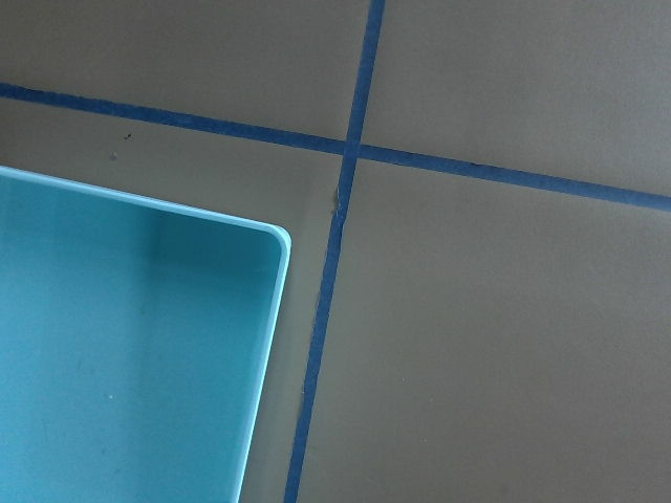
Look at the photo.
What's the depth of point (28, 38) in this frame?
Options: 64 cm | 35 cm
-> 35 cm
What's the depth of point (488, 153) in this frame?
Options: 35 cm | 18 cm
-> 35 cm
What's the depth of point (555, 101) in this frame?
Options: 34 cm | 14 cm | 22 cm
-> 34 cm
